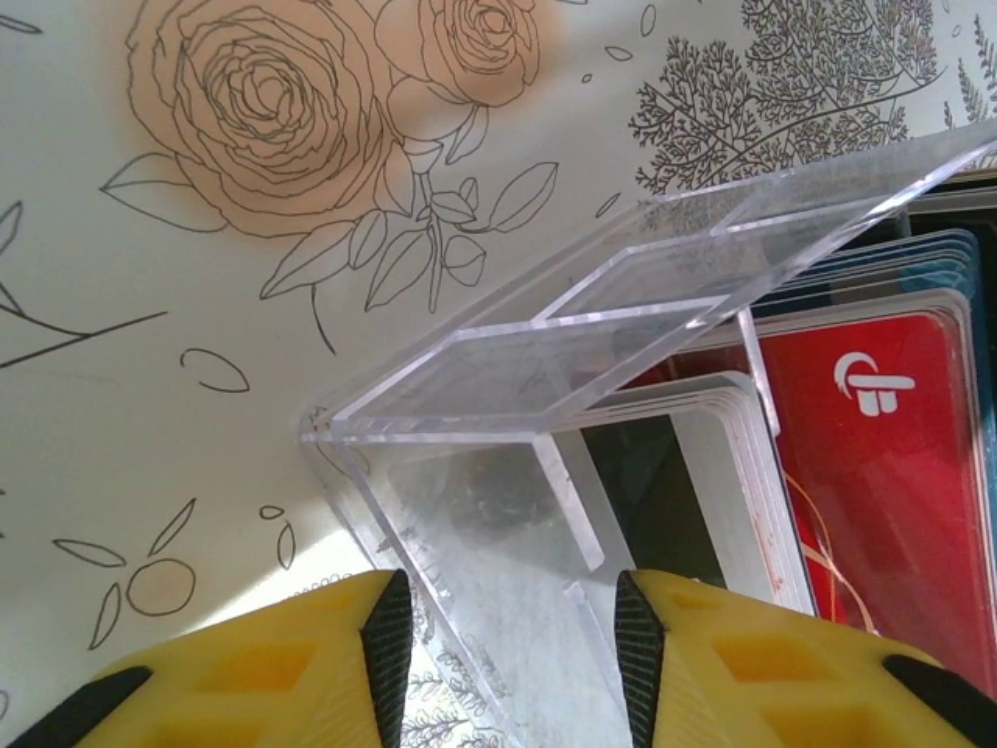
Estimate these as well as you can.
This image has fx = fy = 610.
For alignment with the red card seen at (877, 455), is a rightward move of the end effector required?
Yes.
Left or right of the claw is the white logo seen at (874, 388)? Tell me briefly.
The lateral correction needed for the white logo seen at (874, 388) is to the right.
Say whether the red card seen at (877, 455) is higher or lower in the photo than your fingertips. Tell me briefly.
In the photo, the red card seen at (877, 455) appears higher than the fingertips.
